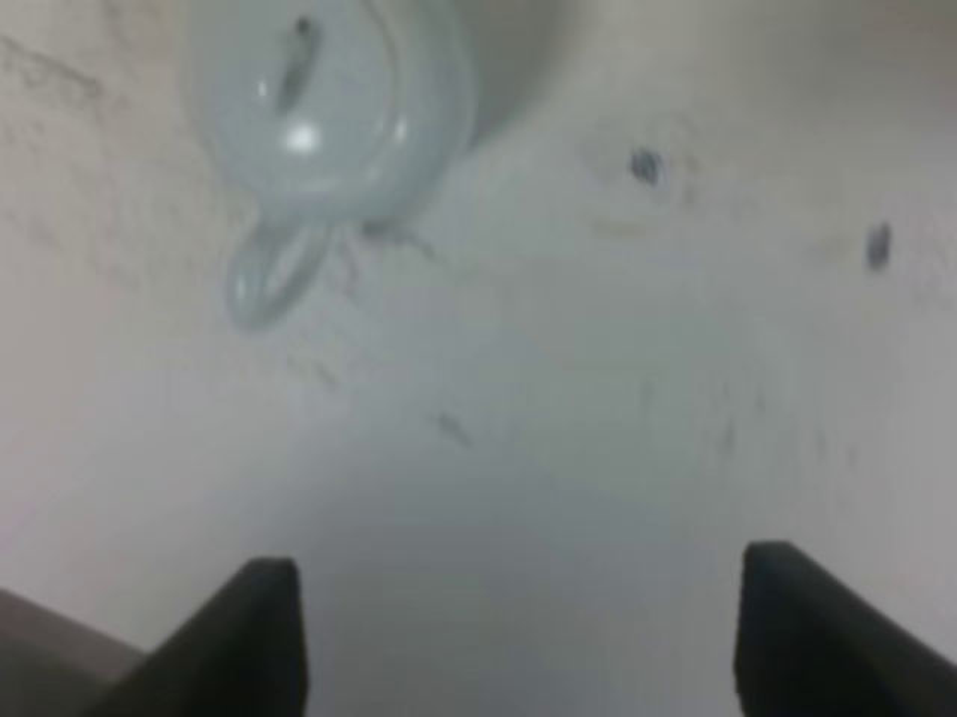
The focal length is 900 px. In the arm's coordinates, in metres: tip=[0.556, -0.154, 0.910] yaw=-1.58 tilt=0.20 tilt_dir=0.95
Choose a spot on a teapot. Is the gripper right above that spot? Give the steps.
Teapot: pixel (322, 97)
Where the gripper would land: (578, 317)
Offset right in the picture ≈ -0.055 m
Offset up in the picture ≈ 0.065 m
Picture right, in the arm's axes = (cos(yaw), sin(yaw)) = (cos(-1.58), sin(-1.58)) = (-0.009, -1.000)
Picture up, in the arm's axes = (-sin(yaw), cos(yaw)) = (1.000, -0.009)
Move = offset right · picture right + offset up · picture up = -0.055 · (-0.009, -1.000) + 0.065 · (1.000, -0.009) = (0.065, 0.054) m
Goal = tip + move = (0.556, -0.154) + (0.065, 0.054) = (0.621, -0.100) m
Distance to move = √(0.065² + 0.054²) = 0.085 m
Lined up (within 0.02 m)? 0.085 ≥ 0.02, so no
